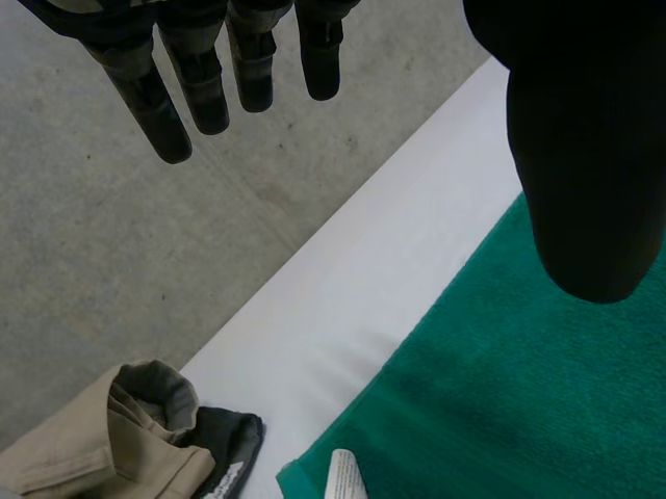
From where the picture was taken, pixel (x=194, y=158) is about 63.4cm away.
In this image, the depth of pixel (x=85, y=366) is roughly 58.7cm.
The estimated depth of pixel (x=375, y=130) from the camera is 77.3cm.
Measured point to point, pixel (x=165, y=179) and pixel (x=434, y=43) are 59.1cm apart.
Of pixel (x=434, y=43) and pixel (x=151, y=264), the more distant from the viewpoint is pixel (x=434, y=43).
